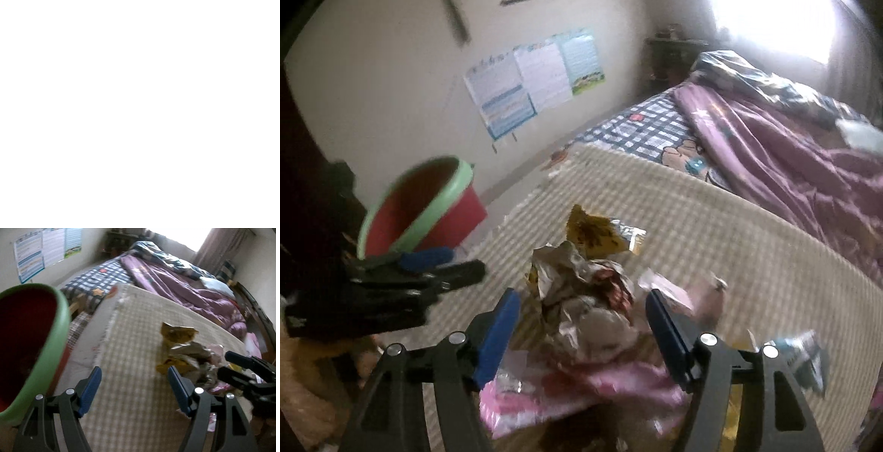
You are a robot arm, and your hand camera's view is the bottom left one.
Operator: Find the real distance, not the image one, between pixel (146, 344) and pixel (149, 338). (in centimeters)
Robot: 1.5 cm
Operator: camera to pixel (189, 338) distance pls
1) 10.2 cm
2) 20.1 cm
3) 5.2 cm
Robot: 2
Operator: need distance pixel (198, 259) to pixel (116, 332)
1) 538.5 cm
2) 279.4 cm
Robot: 2
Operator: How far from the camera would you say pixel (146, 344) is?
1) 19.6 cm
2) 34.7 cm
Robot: 1
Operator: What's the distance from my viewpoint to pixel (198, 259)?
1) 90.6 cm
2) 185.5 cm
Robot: 2
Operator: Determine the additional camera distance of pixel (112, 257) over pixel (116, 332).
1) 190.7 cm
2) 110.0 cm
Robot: 1
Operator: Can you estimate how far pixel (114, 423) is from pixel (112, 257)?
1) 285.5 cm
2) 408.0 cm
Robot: 1
